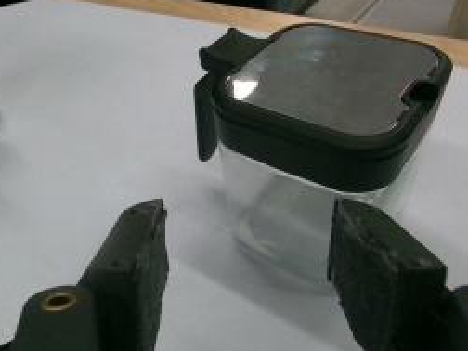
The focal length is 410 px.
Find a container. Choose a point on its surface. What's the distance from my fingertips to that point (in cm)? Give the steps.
Where the fingertips would meet: at (248, 233), depth ≈ 11.2 cm
Container: at (320, 95), depth ≈ 14.1 cm
Ahead = object depth - fingertip depth = 14.1 - 11.2 = 2.9 cm
Right of the fingertips ≈ 2.7 cm
Down from the fingertips ≈ -4.6 cm
Straight-line distance = sqrt(ahead^2 + right^2 + down^2) = sqrt(2.9^2 + 2.7^2 + (-4.6)^2) = 6.1 cm
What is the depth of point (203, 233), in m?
0.219
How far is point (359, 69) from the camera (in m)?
0.149
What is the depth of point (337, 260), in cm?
9.7
